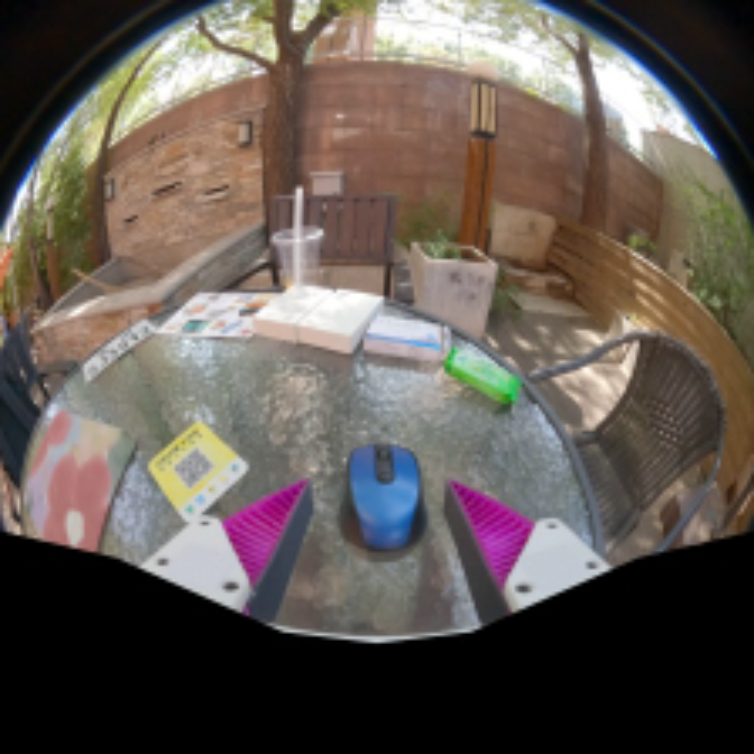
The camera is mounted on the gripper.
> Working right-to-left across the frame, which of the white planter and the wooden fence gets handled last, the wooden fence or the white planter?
The white planter.
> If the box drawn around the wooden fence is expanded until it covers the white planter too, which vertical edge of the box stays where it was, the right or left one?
Right.
